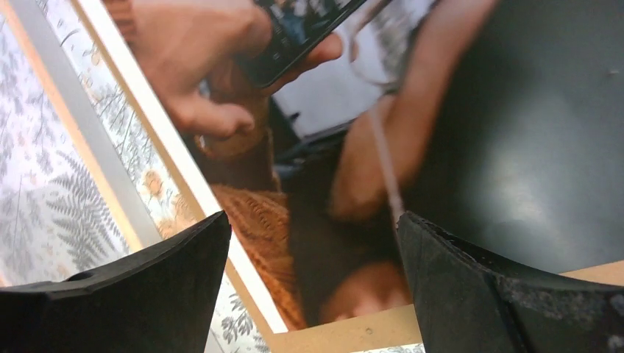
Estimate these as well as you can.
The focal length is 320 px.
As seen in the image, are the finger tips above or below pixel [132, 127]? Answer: below
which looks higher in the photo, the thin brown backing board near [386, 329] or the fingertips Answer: the fingertips
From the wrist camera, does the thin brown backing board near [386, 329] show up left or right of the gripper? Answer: right
